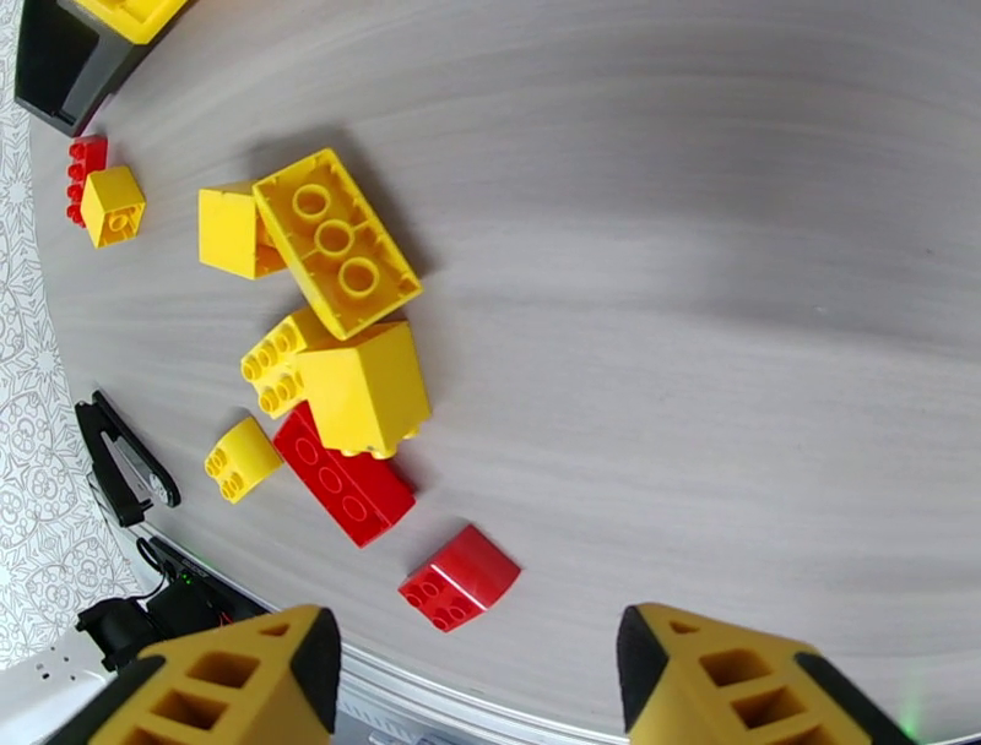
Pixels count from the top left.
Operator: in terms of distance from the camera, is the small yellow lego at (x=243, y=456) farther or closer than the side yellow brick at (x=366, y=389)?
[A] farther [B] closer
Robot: A
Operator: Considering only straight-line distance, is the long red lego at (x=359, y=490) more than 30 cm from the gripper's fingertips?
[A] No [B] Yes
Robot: A
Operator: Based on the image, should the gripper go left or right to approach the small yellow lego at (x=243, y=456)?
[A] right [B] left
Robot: B
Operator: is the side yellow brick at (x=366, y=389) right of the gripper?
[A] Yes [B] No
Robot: B
